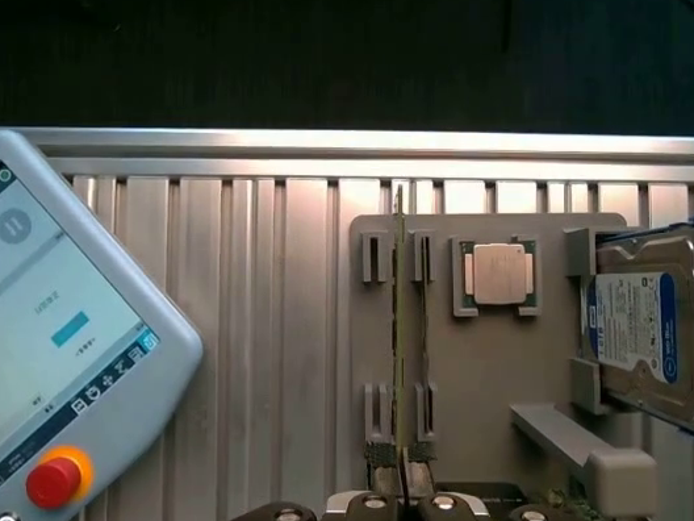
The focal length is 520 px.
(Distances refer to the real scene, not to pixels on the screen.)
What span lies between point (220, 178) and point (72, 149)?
4.43 inches

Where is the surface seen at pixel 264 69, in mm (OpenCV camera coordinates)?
(-197, -462, 1258)

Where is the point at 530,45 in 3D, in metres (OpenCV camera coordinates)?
(0.456, -0.534, 1.257)

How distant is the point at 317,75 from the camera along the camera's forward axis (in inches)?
49.43

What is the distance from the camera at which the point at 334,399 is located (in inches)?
15.09

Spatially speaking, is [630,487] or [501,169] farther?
[501,169]

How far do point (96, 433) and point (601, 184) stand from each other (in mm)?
403

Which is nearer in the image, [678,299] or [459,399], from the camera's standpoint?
[678,299]

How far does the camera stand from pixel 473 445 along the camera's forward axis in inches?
14.65

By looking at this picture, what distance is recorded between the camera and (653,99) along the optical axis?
4.099 feet

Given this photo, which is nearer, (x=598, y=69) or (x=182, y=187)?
(x=182, y=187)

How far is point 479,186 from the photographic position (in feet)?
1.282

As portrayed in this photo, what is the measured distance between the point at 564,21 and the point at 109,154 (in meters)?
1.241

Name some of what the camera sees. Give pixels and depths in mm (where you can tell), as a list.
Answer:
- silver processor chip (492,271): 365 mm
- ram (401,321)
- hard drive (656,332): 274 mm
- teach pendant (34,372): 357 mm

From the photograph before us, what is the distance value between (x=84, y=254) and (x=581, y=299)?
0.346 m

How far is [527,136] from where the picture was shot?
39.2 centimetres

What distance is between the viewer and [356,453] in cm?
37.9

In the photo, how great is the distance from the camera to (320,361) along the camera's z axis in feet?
1.265
